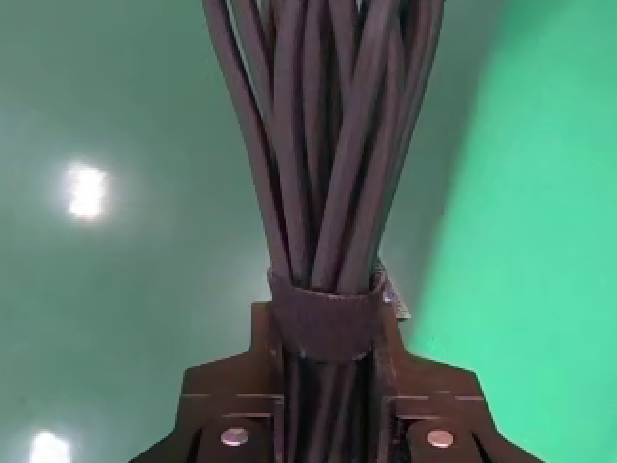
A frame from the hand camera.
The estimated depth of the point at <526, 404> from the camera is 38.2cm.
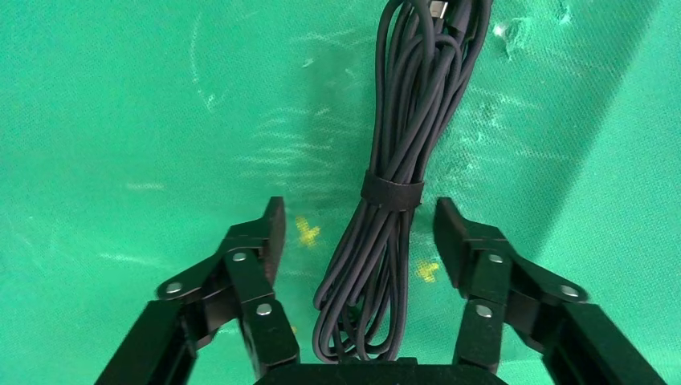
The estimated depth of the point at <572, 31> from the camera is 15.1cm.
